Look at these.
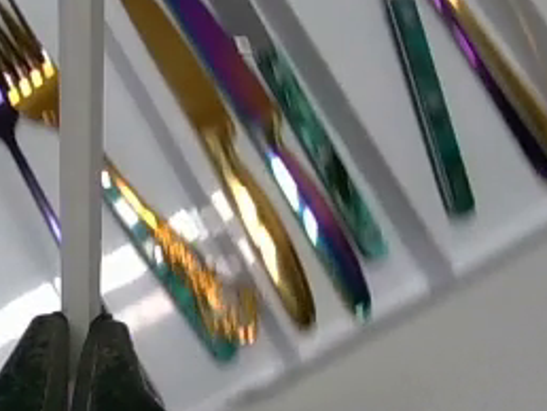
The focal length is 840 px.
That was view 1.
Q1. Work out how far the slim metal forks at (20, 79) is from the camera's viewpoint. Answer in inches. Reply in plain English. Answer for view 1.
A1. The picture puts the slim metal forks at (20, 79) at a depth of 15.3 inches.

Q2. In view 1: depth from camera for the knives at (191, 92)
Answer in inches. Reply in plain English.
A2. The estimated depth of the knives at (191, 92) from the camera is 16.2 inches.

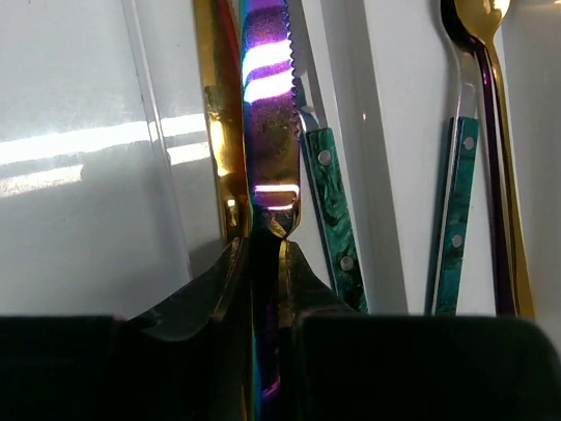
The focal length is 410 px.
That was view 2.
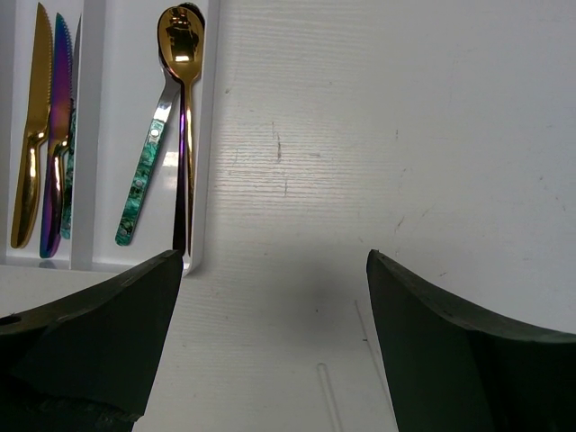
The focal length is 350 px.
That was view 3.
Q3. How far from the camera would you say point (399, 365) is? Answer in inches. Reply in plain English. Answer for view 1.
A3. The z-distance from the camera to point (399, 365) is 16.0 inches.

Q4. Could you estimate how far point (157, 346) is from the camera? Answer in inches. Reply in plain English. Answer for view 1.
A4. Seen from the camera, point (157, 346) lies at a depth of 15.0 inches.

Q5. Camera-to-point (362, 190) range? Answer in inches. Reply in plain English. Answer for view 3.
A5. The camera depth at point (362, 190) is 12.4 inches.

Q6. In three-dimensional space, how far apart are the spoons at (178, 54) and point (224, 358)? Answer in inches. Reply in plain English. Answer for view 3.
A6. As the crow flies, the spoons at (178, 54) to point (224, 358) is 10.6 inches.

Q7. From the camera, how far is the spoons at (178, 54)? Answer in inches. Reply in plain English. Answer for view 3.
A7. From the lens, the spoons at (178, 54) are about 11.4 inches away.

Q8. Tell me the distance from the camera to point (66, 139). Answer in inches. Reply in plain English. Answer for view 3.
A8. The estimated depth of point (66, 139) from the camera is 12.2 inches.

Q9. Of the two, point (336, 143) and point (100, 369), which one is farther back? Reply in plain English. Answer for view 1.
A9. Of point (336, 143) and point (100, 369), the one farther from the camera is point (336, 143).

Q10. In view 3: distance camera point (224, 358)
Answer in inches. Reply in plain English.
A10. The distance from the camera to point (224, 358) is 12.7 inches.

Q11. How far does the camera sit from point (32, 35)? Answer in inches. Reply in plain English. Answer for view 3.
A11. The depth of point (32, 35) is 12.2 inches.

